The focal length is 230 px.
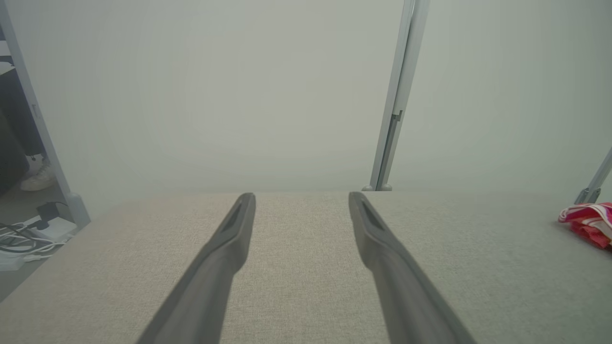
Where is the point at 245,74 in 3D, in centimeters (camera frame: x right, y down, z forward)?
(-16.4, -29.3, 62.8)

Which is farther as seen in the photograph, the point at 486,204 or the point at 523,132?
the point at 523,132

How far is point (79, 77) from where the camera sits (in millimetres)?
559

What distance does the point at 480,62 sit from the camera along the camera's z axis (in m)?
0.70

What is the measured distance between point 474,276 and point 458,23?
2.341ft

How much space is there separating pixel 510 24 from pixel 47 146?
138.0 cm

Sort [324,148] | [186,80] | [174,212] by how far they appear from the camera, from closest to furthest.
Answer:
[174,212], [186,80], [324,148]

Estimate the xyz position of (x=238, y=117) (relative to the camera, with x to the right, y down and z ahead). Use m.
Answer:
(-0.194, -0.186, 0.670)

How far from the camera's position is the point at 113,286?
10.44 inches

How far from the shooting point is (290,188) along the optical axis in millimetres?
789

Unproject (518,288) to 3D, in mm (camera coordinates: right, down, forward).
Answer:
(275, 138, 288)

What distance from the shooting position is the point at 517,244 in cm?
37.1

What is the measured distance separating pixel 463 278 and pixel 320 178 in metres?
0.54

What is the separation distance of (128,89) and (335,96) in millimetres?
560

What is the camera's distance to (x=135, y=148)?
2.155 ft

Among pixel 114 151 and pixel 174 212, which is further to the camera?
pixel 114 151

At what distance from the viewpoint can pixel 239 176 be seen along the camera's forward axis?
743mm

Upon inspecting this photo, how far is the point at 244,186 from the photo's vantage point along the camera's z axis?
0.76 metres

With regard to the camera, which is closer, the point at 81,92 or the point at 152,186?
the point at 81,92

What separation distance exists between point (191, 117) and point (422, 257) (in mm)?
651

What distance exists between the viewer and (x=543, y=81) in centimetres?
74.2

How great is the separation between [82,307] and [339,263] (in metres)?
0.30

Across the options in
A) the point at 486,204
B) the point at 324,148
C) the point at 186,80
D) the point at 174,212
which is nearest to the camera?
the point at 174,212
